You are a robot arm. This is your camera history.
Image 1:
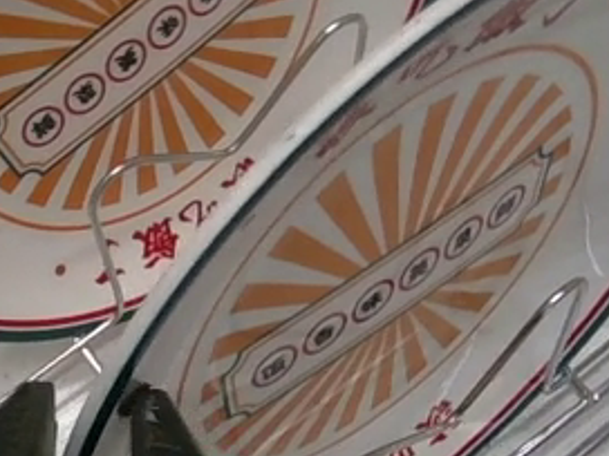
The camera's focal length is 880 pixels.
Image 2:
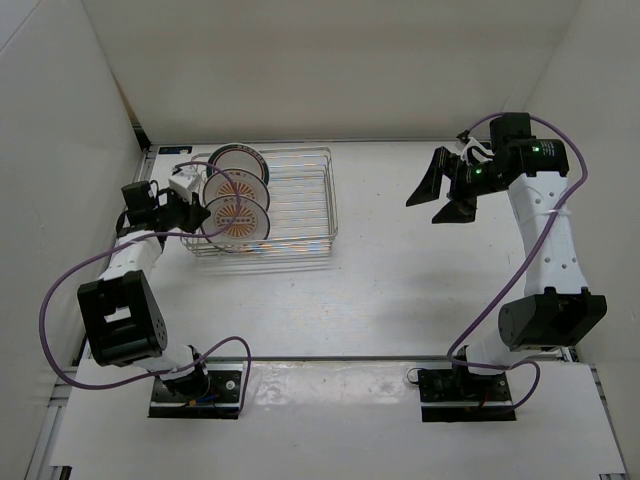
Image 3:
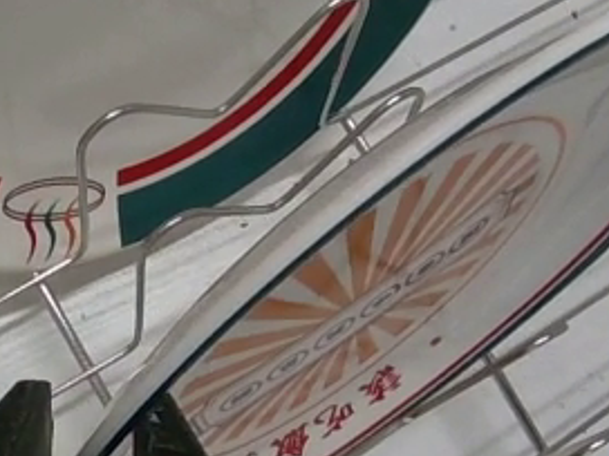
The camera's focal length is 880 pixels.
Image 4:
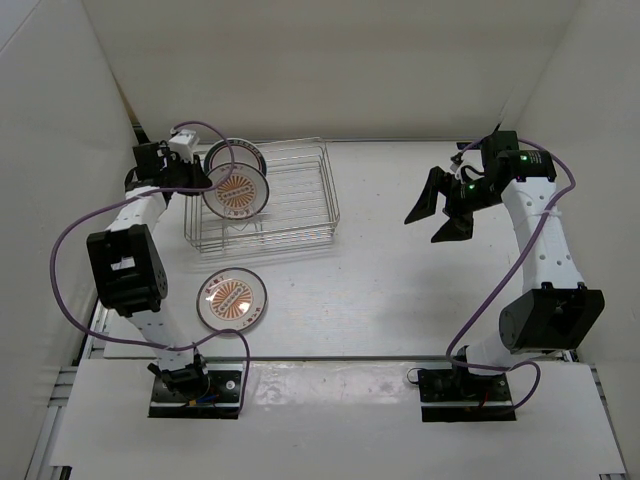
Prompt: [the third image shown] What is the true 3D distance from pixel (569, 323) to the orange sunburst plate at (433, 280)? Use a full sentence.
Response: The distance separating pixel (569, 323) and the orange sunburst plate at (433, 280) is roughly 138 millimeters.

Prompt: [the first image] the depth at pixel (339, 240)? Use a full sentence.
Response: The distance between the lens and pixel (339, 240) is 170 millimeters.

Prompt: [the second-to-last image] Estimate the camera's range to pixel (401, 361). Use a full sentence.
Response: Pixel (401, 361) is at a depth of 233 millimeters.

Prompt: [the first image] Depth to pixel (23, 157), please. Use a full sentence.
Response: From the look of it, pixel (23, 157) is 217 millimeters from the camera.

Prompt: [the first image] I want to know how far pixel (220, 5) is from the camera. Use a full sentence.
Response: The range from the camera to pixel (220, 5) is 227 millimeters.

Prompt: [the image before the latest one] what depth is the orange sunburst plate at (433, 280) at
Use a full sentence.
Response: Measured from the camera, the orange sunburst plate at (433, 280) is 207 millimeters away.

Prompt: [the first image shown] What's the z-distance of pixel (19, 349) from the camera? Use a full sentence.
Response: The scene depth at pixel (19, 349) is 268 millimeters.

